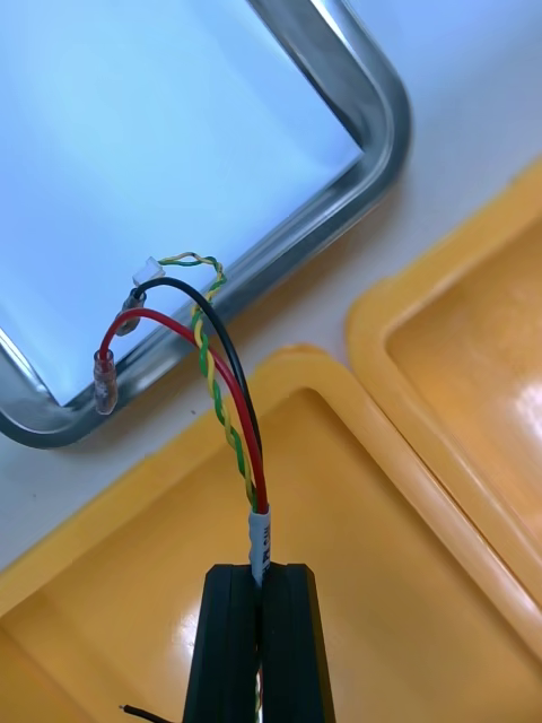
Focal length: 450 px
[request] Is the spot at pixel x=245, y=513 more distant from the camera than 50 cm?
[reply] Nope
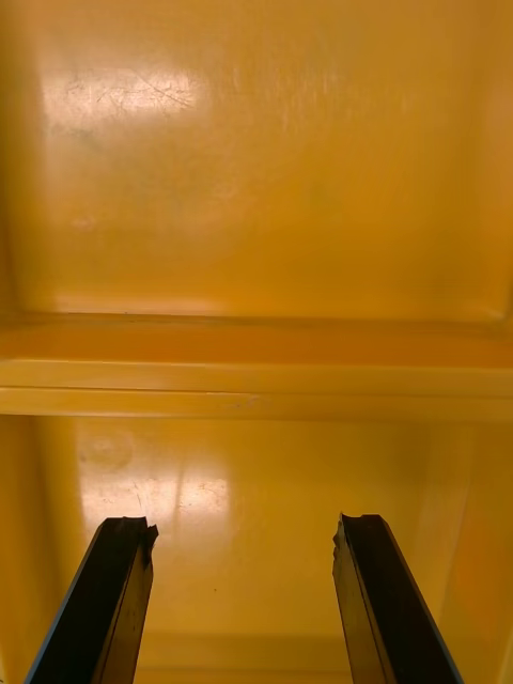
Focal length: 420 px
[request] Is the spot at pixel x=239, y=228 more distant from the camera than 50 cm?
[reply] Nope
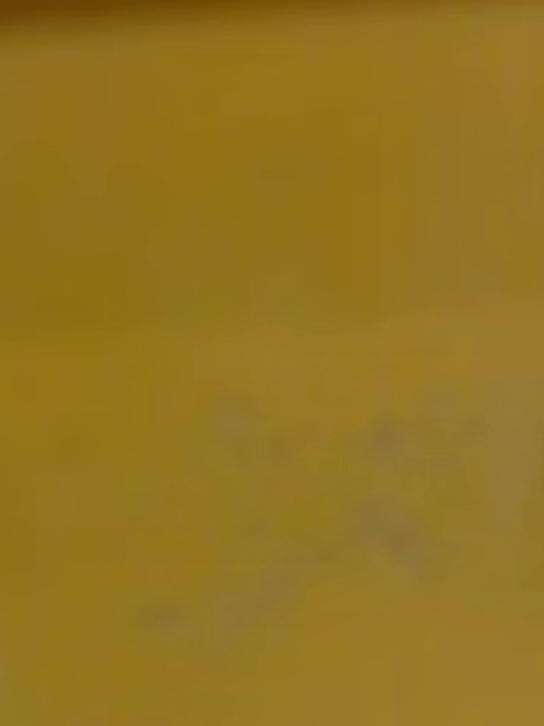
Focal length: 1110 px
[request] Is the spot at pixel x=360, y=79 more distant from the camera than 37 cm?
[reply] Nope
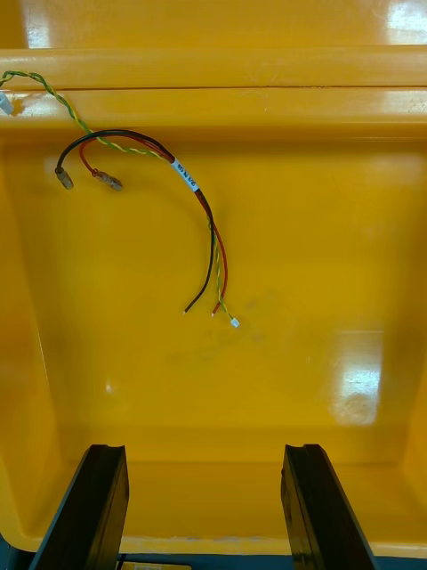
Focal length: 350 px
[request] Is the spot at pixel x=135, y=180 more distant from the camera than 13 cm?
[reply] Yep
